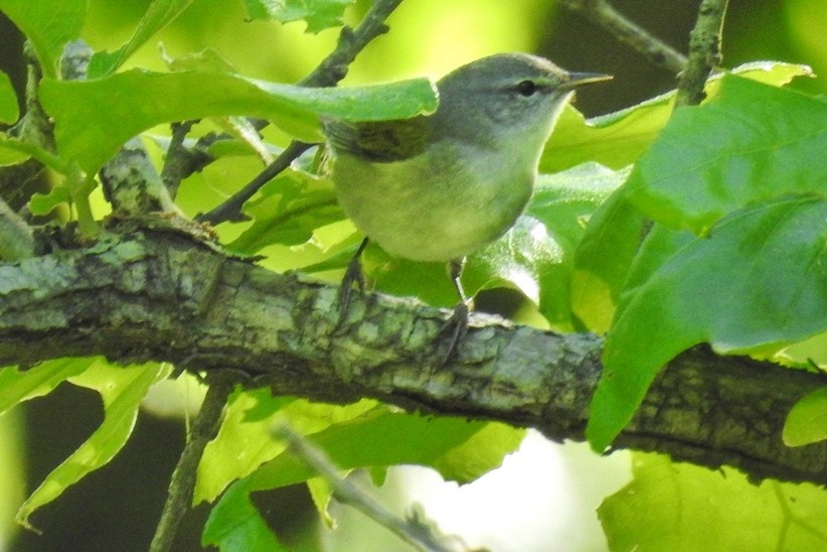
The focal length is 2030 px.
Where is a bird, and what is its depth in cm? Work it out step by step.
Pixel: (451, 164)
Opposite edges: (342, 282), (559, 67)
Span in the image = √((559 − 342)² + (282 − 67)²) = 305 px
True span ≈ 6.4 cm
Depth = focal length × true span / span in the image = 2030 × 6.4 / 305 = 42.6 cm
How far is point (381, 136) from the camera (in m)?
0.431
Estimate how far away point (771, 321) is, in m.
0.276
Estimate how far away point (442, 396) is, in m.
0.313
